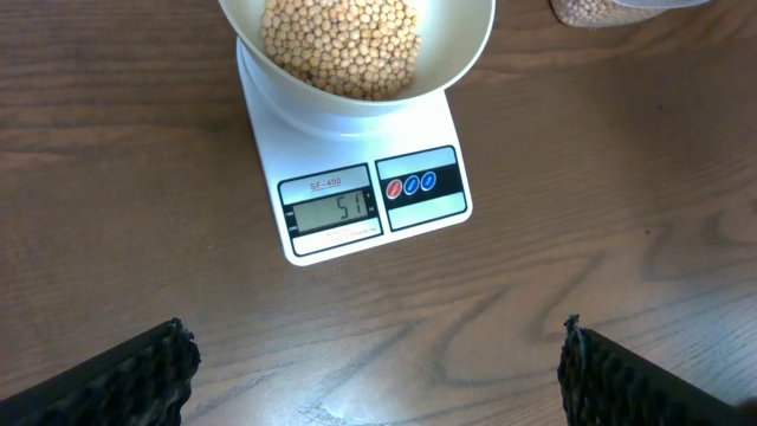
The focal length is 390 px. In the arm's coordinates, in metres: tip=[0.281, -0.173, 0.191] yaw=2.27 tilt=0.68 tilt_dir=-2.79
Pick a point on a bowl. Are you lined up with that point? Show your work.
Bowl: pixel (455, 19)
Spot straight below the gripper: (307, 303)
Error right in the image ≈ 0.083 m
Error up in the image ≈ 0.192 m
Image right, in the arm's axes = (cos(yaw), sin(yaw)) = (cos(2.27), sin(2.27)) = (-0.644, 0.765)
Image up, in the arm's axes = (-sin(yaw), cos(yaw)) = (-0.765, -0.644)
Move = error right × image right + error up × image up = 0.083 × (-0.644, 0.765) + 0.192 × (-0.765, -0.644) = (-0.200, -0.060) m
Target = tip + move = (0.281, -0.173) + (-0.200, -0.060) = (0.081, -0.233) m
Length of the move = √((-0.200)² + (-0.060)²) = 0.209 m
Lined up (within 0.02 m)? 0.209 ≥ 0.02, so no
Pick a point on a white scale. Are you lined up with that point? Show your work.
White scale: pixel (367, 179)
Spot straight below the gripper: (307, 303)
Error right in the image ≈ 0.037 m
Error up in the image ≈ 0.093 m
Image right, in the arm's axes = (cos(yaw), sin(yaw)) = (cos(2.27), sin(2.27)) = (-0.644, 0.765)
Image up, in the arm's axes = (-sin(yaw), cos(yaw)) = (-0.765, -0.644)
Move = error right × image right + error up × image up = 0.037 × (-0.644, 0.765) + 0.093 × (-0.765, -0.644) = (-0.095, -0.032) m
Target = tip + move = (0.281, -0.173) + (-0.095, -0.032) = (0.186, -0.205) m
Length of the move = √((-0.095)² + (-0.032)²) = 0.100 m
Lined up (within 0.02 m)? 0.100 ≥ 0.02, so no
